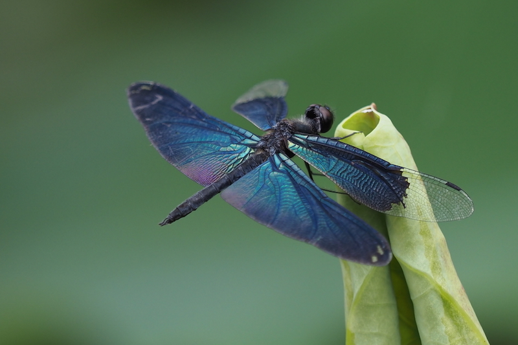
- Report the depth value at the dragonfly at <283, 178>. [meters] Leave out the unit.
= 0.134
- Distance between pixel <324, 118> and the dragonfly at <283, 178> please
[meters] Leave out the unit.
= 0.022
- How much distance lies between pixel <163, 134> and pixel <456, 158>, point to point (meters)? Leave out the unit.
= 0.081
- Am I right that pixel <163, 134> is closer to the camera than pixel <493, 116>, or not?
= Yes
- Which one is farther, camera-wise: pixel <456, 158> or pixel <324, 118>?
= pixel <456, 158>
